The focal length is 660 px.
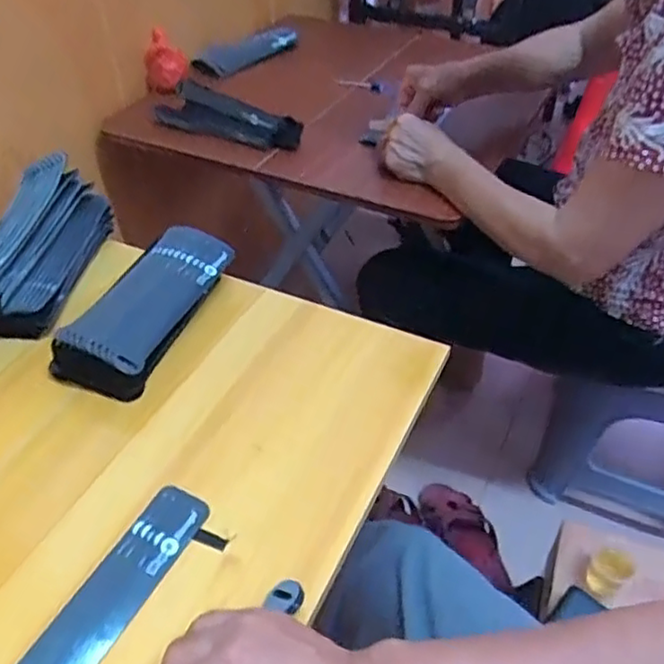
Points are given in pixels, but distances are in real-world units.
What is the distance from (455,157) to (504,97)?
244mm

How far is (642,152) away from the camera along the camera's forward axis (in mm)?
601

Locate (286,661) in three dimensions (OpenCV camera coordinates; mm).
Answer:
(-26, 186, 371)

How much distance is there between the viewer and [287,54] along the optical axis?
1.178 meters

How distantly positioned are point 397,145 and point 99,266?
386 mm

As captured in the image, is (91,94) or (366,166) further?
(91,94)

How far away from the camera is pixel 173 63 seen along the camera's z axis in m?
1.017

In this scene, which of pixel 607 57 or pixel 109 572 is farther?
pixel 607 57

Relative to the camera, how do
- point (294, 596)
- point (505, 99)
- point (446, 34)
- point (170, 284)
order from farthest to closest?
point (446, 34) > point (505, 99) > point (170, 284) > point (294, 596)

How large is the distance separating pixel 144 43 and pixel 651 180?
0.756 m

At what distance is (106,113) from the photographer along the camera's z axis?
103.1cm

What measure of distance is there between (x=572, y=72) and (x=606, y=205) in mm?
384

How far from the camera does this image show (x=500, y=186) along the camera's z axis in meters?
0.741

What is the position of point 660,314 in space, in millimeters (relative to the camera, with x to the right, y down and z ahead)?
(383, -20, 763)

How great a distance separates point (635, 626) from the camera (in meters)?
0.362

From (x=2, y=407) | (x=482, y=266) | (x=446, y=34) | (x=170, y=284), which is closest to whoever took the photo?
(x=2, y=407)

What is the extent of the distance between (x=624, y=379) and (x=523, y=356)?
0.432 ft

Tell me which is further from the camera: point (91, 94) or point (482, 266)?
point (91, 94)

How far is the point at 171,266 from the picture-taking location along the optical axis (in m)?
0.681

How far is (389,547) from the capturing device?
0.648m

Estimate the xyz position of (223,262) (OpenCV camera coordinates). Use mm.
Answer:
(-115, -74, 695)

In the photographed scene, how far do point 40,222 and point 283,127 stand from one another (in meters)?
0.346

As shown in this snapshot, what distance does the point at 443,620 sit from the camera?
0.610 m
